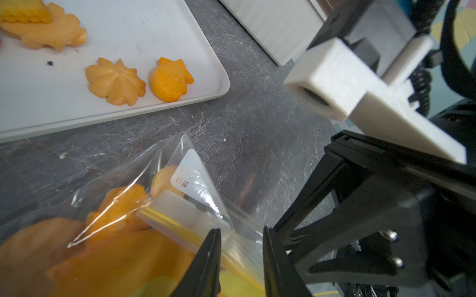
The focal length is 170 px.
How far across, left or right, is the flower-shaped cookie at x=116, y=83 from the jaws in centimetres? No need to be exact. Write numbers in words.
left by ten centimetres
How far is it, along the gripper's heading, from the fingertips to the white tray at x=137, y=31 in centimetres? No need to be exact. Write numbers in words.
sixteen centimetres
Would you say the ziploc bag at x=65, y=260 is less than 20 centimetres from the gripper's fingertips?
yes
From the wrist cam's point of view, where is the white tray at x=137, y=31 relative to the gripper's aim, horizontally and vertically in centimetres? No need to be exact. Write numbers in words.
left by twelve centimetres / up by eleven centimetres
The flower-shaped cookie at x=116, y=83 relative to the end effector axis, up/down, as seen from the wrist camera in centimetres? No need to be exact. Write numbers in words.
up by seven centimetres
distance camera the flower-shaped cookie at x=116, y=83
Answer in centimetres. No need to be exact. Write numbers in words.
fourteen centimetres
